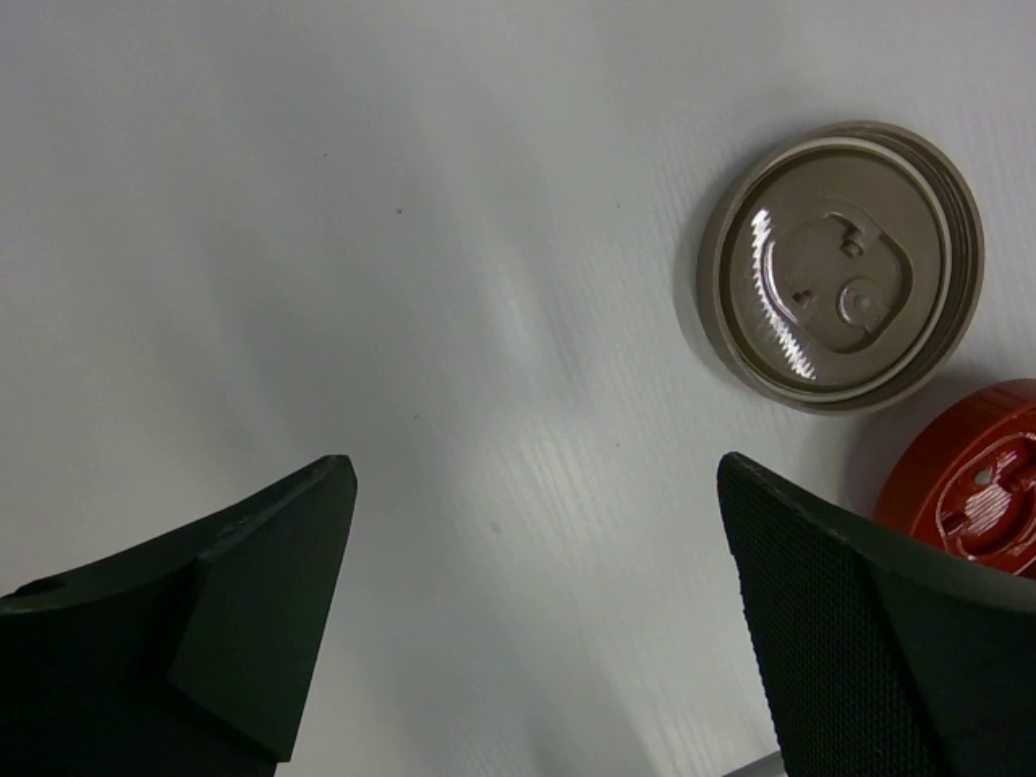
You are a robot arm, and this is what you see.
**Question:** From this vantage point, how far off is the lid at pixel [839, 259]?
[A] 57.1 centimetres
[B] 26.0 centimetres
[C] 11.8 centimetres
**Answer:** [B]

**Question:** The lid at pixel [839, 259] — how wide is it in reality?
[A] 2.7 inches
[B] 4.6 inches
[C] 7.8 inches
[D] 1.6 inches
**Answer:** [B]

